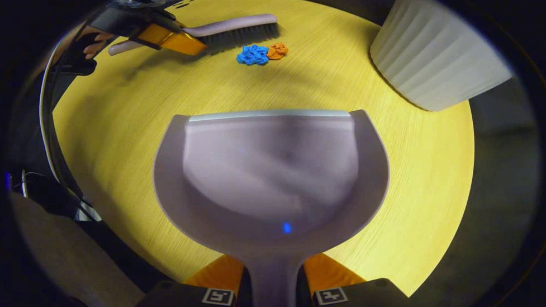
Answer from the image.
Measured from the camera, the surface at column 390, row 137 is 0.202 m away.
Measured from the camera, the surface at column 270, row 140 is 0.184 m away.
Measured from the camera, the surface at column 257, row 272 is 0.088 m away.
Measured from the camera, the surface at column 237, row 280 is 0.079 m away.
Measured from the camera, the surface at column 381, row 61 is 0.200 m away.
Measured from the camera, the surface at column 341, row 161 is 0.174 m away.
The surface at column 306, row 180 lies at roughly 0.172 m from the camera.
